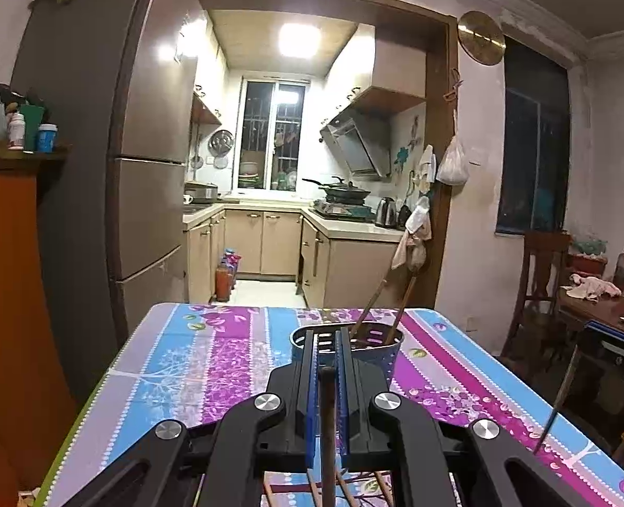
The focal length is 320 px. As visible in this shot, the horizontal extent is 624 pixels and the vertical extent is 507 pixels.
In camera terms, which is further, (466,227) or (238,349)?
(466,227)

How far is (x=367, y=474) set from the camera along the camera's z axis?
327 mm

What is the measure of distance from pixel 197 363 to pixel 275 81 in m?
3.638

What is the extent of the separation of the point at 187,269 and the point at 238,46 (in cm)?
220.3

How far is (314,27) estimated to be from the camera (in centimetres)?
213.4

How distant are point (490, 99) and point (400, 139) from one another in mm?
806

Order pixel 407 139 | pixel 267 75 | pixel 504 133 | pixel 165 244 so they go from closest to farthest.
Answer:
pixel 165 244 < pixel 504 133 < pixel 407 139 < pixel 267 75

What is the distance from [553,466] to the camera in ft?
0.935

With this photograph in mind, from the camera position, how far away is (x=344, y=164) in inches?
135.14

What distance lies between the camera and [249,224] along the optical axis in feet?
10.597

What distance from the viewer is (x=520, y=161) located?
5.532 ft

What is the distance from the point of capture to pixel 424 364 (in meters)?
0.598

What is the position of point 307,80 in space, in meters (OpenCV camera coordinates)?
(-0.071, -2.042, 3.437)

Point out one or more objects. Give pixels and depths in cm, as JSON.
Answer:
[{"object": "worktop", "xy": [200, 368], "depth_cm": 52.5}]

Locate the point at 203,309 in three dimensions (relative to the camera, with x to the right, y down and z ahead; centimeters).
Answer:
(-27.3, 13.9, 76.7)

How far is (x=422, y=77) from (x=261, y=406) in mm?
2093

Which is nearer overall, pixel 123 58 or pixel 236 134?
pixel 123 58

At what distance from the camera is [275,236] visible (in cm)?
328.7
